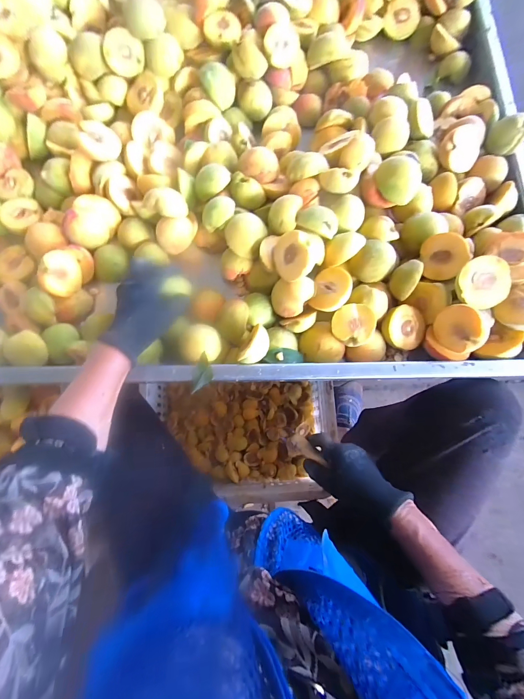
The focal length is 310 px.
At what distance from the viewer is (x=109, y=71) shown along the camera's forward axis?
52.5cm

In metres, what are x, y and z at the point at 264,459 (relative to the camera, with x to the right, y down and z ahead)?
(0.006, 0.229, 0.637)

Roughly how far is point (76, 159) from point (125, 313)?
28.6 cm

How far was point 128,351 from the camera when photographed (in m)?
0.386

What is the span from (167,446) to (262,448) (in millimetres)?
217

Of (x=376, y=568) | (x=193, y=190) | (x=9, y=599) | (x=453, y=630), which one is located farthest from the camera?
(x=193, y=190)

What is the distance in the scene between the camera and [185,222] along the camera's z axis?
0.462m

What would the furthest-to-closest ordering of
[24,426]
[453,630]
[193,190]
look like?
[193,190], [453,630], [24,426]

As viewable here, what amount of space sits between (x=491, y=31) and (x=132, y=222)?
0.738m

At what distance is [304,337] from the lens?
44.8 centimetres

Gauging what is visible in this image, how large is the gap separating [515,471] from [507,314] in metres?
0.639

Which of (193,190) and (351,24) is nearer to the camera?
(193,190)

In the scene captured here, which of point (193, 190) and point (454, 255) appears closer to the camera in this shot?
point (454, 255)

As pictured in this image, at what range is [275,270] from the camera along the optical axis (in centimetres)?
43.2

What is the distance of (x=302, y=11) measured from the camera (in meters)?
0.557

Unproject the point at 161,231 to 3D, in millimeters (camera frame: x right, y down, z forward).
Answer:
(-152, -178, 466)

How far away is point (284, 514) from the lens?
407mm

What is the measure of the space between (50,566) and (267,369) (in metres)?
0.280

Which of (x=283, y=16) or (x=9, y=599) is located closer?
(x=9, y=599)

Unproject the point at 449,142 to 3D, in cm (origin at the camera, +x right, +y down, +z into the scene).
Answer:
(29.5, -32.6, 48.7)

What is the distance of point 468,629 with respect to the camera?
1.001 ft

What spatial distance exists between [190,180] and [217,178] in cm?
4.6

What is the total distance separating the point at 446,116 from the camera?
1.749 feet
